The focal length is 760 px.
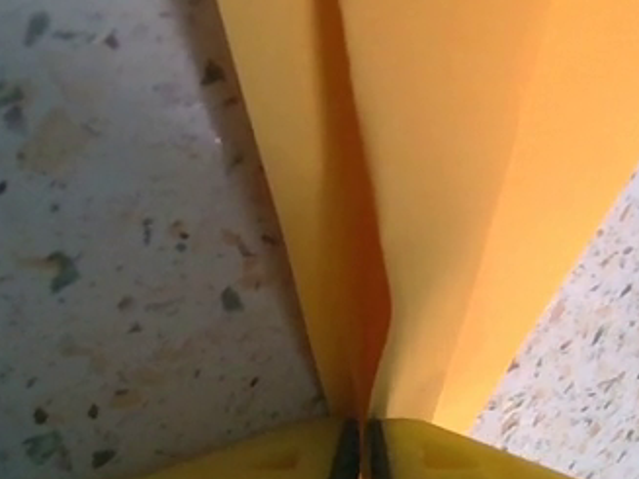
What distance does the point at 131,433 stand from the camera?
0.248ft

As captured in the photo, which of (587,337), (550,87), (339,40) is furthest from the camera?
(587,337)

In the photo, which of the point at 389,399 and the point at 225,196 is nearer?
the point at 225,196

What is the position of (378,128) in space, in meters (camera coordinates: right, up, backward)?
(0.006, 0.011, -0.075)

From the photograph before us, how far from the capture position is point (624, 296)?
11.7 centimetres

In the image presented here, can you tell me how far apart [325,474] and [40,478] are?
1.04 inches

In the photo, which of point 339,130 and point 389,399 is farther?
point 389,399

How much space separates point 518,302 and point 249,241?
4.6 cm

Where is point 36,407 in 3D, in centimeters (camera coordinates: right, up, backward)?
(-2.5, -1.5, -6.8)

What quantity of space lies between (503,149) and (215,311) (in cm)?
3.9

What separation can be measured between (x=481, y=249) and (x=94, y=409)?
1.93 inches

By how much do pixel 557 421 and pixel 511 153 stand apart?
0.177 ft

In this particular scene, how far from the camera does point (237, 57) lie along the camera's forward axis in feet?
0.202

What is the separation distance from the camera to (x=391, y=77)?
7.3 centimetres

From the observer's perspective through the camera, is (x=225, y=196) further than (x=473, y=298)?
No

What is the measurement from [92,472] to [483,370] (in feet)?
0.178

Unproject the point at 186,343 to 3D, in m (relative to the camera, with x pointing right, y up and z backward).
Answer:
(-0.013, -0.010, -0.074)

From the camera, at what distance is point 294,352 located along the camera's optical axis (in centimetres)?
8.3

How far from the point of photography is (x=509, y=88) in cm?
8.3

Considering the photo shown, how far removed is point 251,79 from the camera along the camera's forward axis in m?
0.063

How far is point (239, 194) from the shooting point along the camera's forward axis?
0.228ft

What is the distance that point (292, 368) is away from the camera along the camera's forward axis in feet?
0.276

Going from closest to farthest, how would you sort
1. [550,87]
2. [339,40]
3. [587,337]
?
[339,40], [550,87], [587,337]
